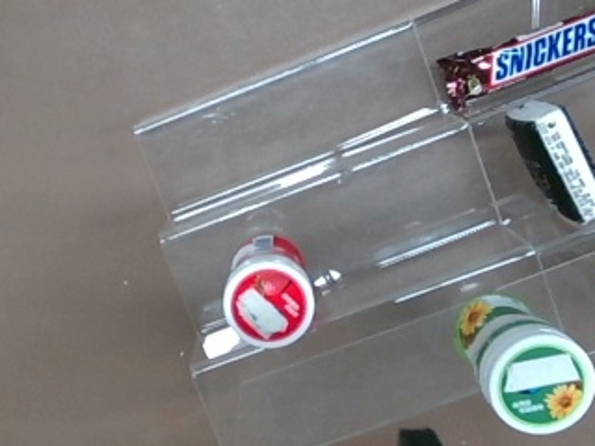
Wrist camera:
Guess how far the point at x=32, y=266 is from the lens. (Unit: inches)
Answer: 23.1 inches
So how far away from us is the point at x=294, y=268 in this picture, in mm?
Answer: 403 millimetres
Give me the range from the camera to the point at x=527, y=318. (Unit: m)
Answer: 0.378 metres
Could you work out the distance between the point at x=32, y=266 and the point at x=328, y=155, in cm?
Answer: 25.4 centimetres
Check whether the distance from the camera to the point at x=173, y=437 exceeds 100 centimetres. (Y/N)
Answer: N
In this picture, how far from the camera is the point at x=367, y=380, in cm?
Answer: 53.6 centimetres
